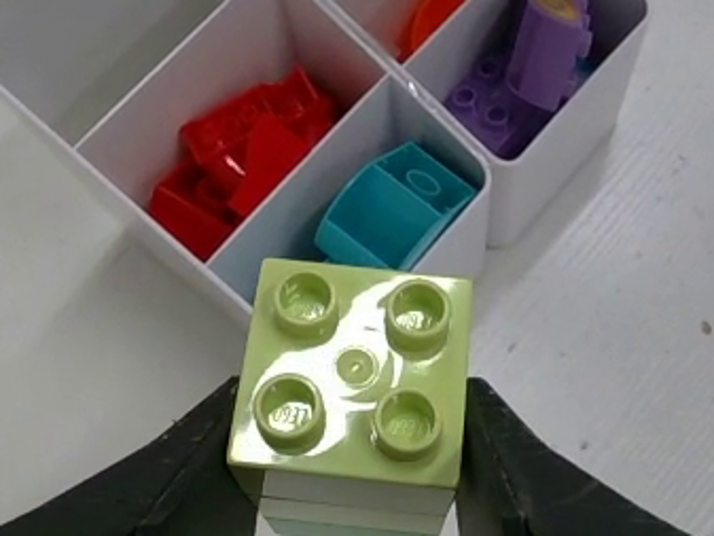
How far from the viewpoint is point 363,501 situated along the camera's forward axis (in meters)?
0.118

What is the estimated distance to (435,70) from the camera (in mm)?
304

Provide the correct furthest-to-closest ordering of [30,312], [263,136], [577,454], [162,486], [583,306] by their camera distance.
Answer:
1. [30,312]
2. [583,306]
3. [577,454]
4. [263,136]
5. [162,486]

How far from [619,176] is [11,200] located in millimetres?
279

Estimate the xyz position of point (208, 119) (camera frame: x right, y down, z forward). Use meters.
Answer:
(-0.051, -0.051, 0.292)

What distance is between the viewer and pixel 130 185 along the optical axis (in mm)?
288

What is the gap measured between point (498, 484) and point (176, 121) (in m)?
0.225

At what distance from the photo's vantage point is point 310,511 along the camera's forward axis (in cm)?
12.7

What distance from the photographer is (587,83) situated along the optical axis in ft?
0.984

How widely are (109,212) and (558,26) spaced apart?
216 mm

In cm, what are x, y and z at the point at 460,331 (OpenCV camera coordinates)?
(1.5, 0.9, 11.7)

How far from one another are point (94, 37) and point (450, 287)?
0.747 ft

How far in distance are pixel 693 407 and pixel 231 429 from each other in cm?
24.9

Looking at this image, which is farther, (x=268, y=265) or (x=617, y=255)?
(x=617, y=255)

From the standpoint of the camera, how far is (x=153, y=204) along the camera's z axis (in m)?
0.287

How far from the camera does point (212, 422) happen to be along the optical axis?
118mm

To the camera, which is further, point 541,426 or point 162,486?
point 541,426

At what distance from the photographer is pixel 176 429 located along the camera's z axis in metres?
0.117

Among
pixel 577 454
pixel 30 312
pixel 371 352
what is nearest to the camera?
pixel 371 352

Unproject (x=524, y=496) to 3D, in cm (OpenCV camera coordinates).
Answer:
(1.8, 2.5, 8.7)

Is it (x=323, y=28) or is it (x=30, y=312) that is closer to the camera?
(x=323, y=28)

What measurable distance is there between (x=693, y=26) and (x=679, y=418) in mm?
190

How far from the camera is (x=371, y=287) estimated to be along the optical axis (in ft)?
0.396
